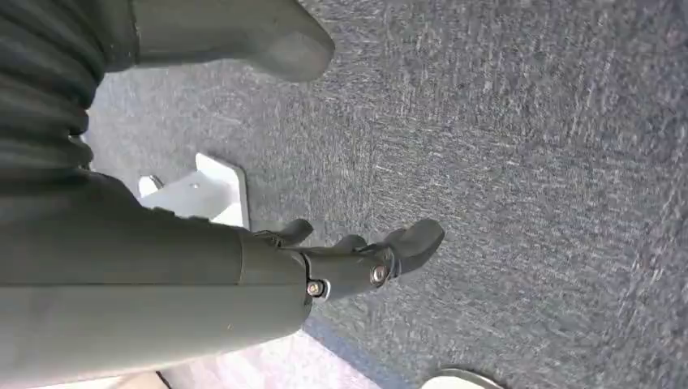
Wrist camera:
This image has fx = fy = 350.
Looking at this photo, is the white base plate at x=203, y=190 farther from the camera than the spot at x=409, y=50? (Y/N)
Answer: Y
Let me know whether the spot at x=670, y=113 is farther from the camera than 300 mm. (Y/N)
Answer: Y
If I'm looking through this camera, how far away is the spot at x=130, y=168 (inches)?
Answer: 72.1
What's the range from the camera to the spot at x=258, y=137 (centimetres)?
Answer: 101.1
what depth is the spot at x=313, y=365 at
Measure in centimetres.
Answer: 126.5
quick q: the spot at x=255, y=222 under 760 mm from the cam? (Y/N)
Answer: N
